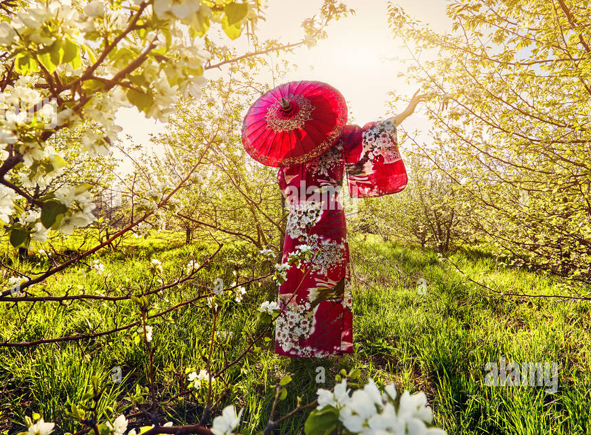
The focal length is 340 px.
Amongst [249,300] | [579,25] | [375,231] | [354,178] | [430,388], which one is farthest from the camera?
[375,231]

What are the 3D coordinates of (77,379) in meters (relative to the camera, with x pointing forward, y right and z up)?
(2.37, -1.45, -1.10)

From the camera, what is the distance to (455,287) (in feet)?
16.1

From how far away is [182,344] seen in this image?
2836 millimetres

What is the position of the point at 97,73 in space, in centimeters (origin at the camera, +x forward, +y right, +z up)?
(111, -59, 43)

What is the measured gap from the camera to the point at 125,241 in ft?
25.9

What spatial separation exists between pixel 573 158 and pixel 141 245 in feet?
31.1

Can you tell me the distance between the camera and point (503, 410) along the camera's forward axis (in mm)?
2070

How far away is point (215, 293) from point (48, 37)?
1197mm

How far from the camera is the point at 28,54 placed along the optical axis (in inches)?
41.0

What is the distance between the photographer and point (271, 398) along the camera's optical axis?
2.37 meters

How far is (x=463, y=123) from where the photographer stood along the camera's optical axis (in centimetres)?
299

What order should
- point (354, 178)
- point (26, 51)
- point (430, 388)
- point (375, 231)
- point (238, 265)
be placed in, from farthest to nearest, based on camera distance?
point (375, 231) → point (238, 265) → point (354, 178) → point (430, 388) → point (26, 51)

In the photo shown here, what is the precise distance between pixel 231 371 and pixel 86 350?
4.03 ft

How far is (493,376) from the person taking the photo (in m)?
2.38

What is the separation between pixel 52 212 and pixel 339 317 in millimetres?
2260

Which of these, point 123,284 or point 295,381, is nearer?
point 295,381

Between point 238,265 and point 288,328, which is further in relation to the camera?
point 238,265

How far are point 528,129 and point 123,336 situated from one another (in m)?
3.78

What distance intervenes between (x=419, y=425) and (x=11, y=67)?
2411 millimetres

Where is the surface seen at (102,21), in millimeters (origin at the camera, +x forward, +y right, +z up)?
(1021, -531, 542)

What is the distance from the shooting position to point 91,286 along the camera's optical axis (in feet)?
15.0

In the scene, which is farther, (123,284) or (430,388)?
(123,284)
